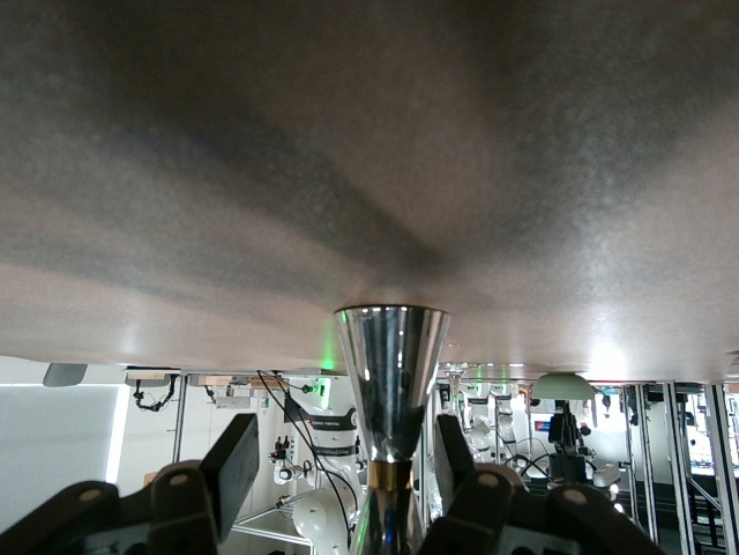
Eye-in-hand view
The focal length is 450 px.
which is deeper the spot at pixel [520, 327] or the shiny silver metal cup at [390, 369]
Between the spot at pixel [520, 327] and the shiny silver metal cup at [390, 369], the greater distance from the camera belongs to the spot at pixel [520, 327].
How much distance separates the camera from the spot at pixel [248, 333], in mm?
From the viewpoint of this photo, the spot at pixel [248, 333] is 232 millimeters away.
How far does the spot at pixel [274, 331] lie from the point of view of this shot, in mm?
The camera sees the spot at pixel [274, 331] at a depth of 218 millimeters.
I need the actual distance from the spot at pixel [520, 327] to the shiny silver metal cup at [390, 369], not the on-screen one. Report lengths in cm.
The spot at pixel [520, 327] and the shiny silver metal cup at [390, 369] sit about 7.3 centimeters from each other.
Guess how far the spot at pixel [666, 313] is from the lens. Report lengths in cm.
The spot at pixel [666, 313] has a depth from the camera of 14.7 centimeters.
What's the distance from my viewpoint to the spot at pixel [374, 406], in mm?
The spot at pixel [374, 406] is at a depth of 144 millimeters.
